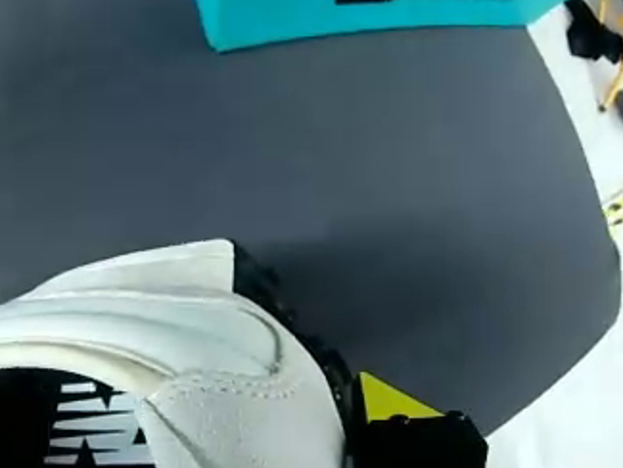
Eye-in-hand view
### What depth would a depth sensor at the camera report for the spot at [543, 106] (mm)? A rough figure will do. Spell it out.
Four hundred two millimetres.

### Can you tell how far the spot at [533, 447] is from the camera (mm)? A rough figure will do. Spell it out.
One thousand two hundred thirty-nine millimetres.

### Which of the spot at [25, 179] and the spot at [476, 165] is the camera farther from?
The spot at [476, 165].

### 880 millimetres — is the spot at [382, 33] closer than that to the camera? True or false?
True.

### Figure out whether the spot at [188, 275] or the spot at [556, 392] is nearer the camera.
The spot at [188, 275].

